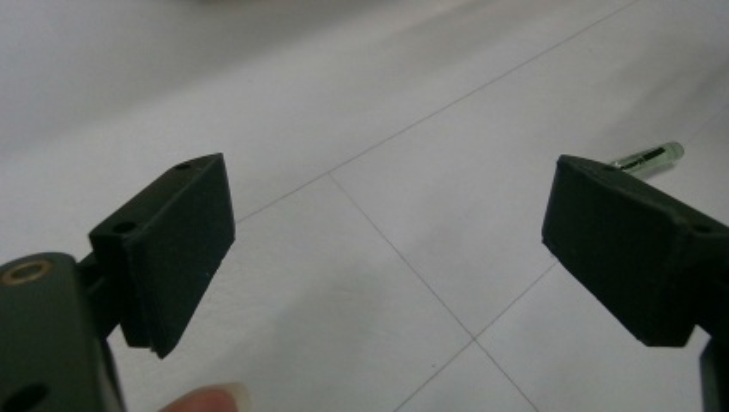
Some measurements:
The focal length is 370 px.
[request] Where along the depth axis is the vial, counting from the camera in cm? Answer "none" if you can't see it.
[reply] 17.6 cm
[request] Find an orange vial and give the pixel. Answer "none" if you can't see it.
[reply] none
